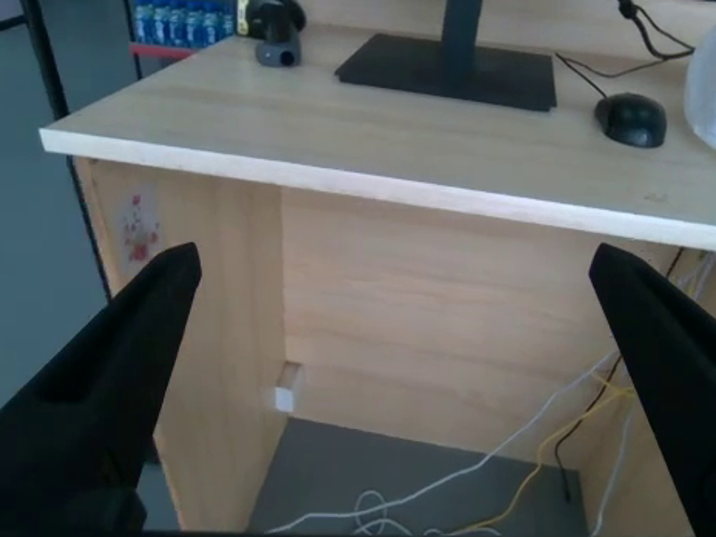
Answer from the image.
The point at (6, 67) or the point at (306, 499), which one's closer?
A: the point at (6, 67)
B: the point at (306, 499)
B
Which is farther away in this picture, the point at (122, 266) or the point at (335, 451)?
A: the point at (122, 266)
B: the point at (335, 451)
B
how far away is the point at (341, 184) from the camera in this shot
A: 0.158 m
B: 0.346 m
B
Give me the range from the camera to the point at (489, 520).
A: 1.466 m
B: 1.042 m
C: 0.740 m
B
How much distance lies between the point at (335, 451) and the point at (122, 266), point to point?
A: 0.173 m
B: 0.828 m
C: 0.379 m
B
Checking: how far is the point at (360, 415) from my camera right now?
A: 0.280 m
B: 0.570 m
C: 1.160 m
C
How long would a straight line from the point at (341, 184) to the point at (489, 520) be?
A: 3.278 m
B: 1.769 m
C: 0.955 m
C
